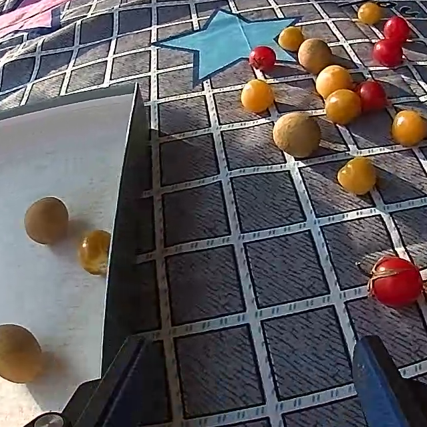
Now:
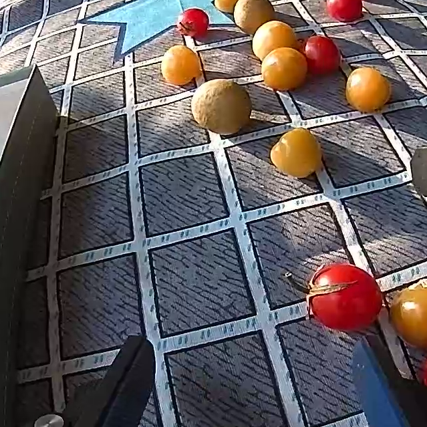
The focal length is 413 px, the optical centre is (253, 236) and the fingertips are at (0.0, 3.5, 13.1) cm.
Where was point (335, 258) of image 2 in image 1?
[388, 254]
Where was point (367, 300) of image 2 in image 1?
[412, 284]
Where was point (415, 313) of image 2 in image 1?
out of view
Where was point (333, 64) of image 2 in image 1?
[380, 104]
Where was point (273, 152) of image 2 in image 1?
[340, 174]
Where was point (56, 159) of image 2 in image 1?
[152, 165]
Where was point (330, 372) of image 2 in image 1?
[384, 336]
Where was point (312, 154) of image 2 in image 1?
[369, 177]
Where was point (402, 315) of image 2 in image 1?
out of view
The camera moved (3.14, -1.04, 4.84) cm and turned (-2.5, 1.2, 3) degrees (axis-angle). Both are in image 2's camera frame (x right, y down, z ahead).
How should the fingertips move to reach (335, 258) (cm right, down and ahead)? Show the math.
In image 1: (388, 254)
Lens distortion: too large to triangulate
Depth ≈ 15.0 cm
Right of the camera = (x - centre x) * depth / focal length = (335 - 253) * 15.0 / 413 = 3.0 cm
Down from the camera = (y - centre y) * depth / focal length = (258 - 236) * 15.0 / 413 = 0.8 cm
From the fingertips = (right, down, depth) - fingertips = (3.0, 0.8, 15.0) - (0.0, 3.5, 13.1) = (3.0, -2.7, 1.9) cm
Would the fingertips close on that exact spot? no
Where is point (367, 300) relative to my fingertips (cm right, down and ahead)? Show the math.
In image 1: (412, 284)
Lens distortion: significant, but it mostly cancels in the depth
With the camera's turn undone = (412, 284) rotated by (2.5, -1.2, -3) degrees = (403, 257)
Disparity in y = 257 - 300 = -43 px
Pixels from centre = 257 - 236 = 21 px
Depth = (focal length * move down - pixels from centre * move ahead) / disparity = (413 * (-1.04) - 21 * 4.84) / (-43) = (-429.52 - 101.64) / (-43) = -531.16 / (-43) = 12.4 cm
Right of the camera ≈ 3.6 cm
Down from the camera ≈ 2.0 cm
From the fingertips = (right, down, depth) - fingertips = (3.6, 2.0, 12.4) - (0.0, 3.5, 13.1) = (3.6, -1.5, -0.7) cm
Would the fingertips close on that exact spot? maybe
